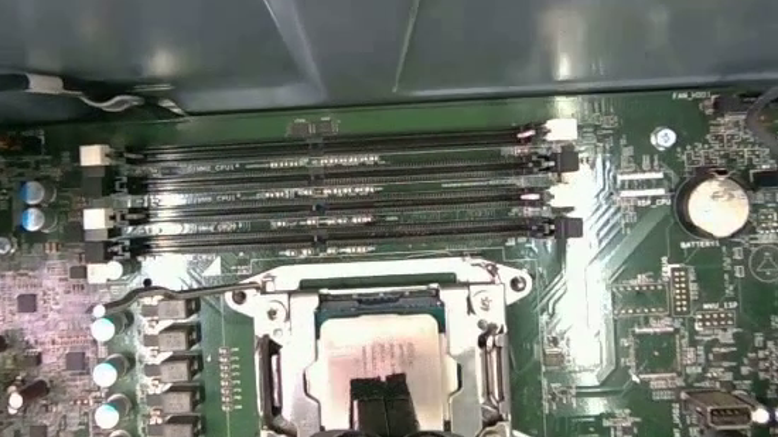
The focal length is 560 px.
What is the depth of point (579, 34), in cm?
12.4
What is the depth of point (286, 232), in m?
0.191
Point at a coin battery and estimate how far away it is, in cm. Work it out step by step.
Location: (712, 205)
Edge pixels: (711, 169), (711, 238)
Span in the image = 238 - 169 = 69 px
Actual span ~ 2.3 cm
Depth = focal length * actual span / span in the image = 560 * 2.3 / 69 = 18.7 cm
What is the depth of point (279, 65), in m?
0.140
